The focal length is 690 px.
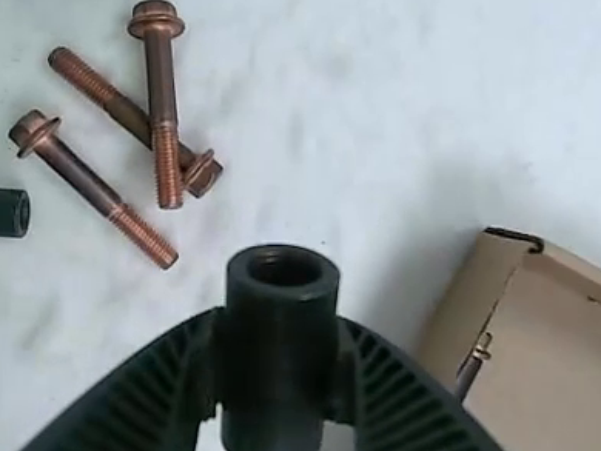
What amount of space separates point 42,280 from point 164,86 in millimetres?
87

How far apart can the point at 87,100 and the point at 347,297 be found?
0.124m

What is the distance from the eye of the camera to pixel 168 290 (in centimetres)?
26.7

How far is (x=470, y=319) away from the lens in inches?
9.58

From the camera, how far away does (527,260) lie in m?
0.280

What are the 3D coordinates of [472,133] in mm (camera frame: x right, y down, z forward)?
(68, -37, 275)

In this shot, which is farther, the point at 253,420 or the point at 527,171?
the point at 527,171

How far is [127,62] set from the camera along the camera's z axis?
256 mm

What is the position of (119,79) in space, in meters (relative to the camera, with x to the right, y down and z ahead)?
(-0.067, -0.054, 0.255)

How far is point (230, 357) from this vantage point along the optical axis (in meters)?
0.121

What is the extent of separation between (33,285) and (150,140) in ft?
0.233

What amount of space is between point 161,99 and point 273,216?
0.202 feet

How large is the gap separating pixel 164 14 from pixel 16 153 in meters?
0.075

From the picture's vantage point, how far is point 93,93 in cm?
24.6

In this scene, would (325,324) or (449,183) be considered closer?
(325,324)

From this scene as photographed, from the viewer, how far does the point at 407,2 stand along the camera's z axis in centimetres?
26.6

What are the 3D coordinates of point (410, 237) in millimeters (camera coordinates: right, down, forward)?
(44, 5, 276)

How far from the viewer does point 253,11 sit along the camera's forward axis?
260 millimetres

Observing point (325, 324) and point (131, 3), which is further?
point (131, 3)

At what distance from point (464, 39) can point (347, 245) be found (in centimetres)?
9.2

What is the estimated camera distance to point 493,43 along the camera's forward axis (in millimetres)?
272
